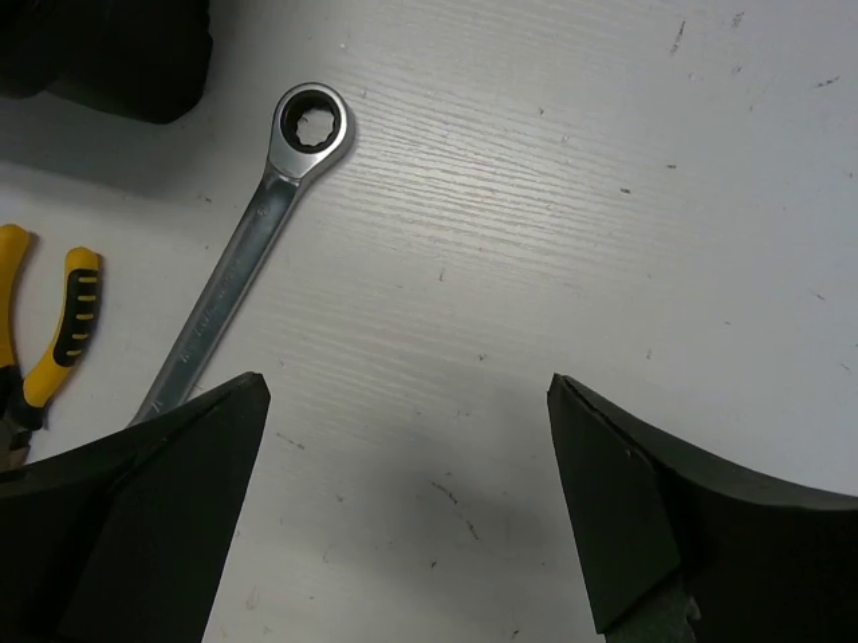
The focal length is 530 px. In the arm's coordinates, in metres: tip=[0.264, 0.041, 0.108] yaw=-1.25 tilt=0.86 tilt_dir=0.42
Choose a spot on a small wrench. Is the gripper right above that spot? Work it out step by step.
Small wrench: at (296, 164)
Going straight down, the gripper lands at: (440, 358)
Offset right in the image ~ -0.065 m
Offset up in the image ~ 0.089 m
Image right, in the arm's axes = (cos(yaw), sin(yaw)) = (cos(-1.25), sin(-1.25)) = (0.315, -0.949)
Image up, in the arm's axes = (-sin(yaw), cos(yaw)) = (0.949, 0.315)
Move = offset right * image right + offset up * image up = -0.065 * (0.315, -0.949) + 0.089 * (0.949, 0.315) = (0.064, 0.090) m
Target = tip + move = (0.264, 0.041) + (0.064, 0.090) = (0.328, 0.131) m
Distance to move = sqrt(0.064**2 + 0.090**2) = 0.110 m
Lined up (within 0.02 m)? 0.110 >= 0.02, so no
